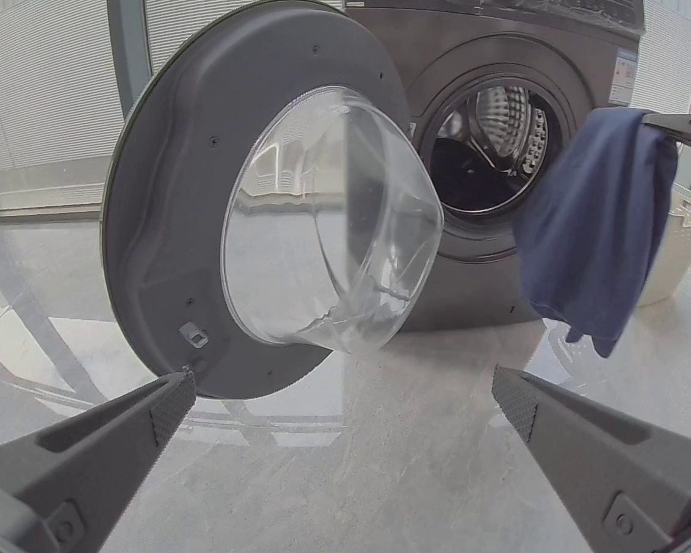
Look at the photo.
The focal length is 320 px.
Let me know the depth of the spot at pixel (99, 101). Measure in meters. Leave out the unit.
0.950
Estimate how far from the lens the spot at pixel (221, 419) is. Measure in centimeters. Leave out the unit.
63.1
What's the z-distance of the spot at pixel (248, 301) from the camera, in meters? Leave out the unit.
0.278
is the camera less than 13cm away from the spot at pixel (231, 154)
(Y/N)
N
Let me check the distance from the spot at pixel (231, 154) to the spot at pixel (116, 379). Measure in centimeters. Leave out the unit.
72.9
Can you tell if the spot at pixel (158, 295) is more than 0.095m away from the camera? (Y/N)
Y
